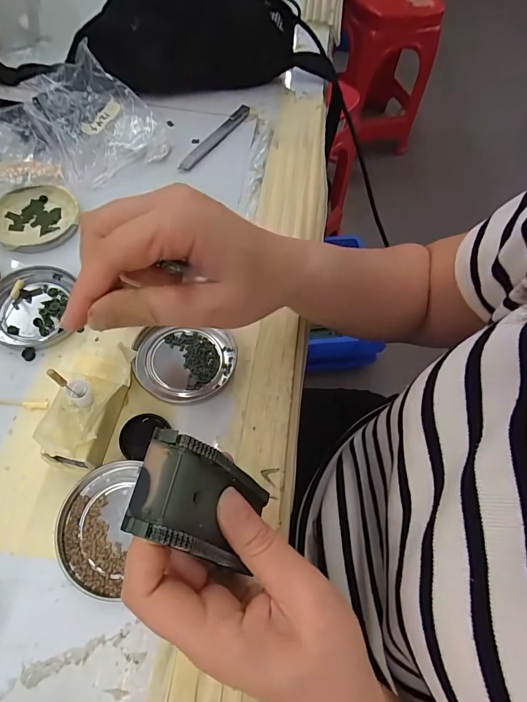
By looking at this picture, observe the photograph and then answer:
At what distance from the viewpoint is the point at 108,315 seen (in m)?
0.181

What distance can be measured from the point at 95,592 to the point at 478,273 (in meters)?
0.323

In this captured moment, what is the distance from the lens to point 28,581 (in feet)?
0.696

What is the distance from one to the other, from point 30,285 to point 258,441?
0.763 ft

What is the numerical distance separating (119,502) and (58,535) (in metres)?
0.040

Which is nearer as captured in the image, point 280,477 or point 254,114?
point 280,477

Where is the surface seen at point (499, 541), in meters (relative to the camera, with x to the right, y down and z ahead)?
(0.106, 0.088, 0.187)

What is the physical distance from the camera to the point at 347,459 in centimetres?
36.1

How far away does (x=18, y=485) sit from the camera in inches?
9.36

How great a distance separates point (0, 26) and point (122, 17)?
0.560 ft

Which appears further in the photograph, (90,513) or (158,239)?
(90,513)

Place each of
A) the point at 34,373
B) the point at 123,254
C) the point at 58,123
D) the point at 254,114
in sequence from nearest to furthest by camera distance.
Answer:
the point at 123,254 → the point at 34,373 → the point at 58,123 → the point at 254,114

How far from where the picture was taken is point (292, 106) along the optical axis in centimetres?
50.5

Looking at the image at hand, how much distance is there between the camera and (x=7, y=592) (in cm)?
20.8

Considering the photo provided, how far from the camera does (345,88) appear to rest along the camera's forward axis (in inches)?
45.98

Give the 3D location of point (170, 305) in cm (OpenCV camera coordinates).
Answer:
(-4.7, -2.2, 19.2)

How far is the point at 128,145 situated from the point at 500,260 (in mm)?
351

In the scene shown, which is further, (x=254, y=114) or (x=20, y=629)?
(x=254, y=114)

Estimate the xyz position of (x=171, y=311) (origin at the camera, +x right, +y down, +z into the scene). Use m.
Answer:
(-0.047, -0.019, 0.193)

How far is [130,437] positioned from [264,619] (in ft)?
0.479

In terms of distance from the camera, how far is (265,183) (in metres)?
0.398

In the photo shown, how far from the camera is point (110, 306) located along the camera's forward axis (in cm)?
18.0

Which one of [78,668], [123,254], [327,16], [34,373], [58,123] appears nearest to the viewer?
[123,254]
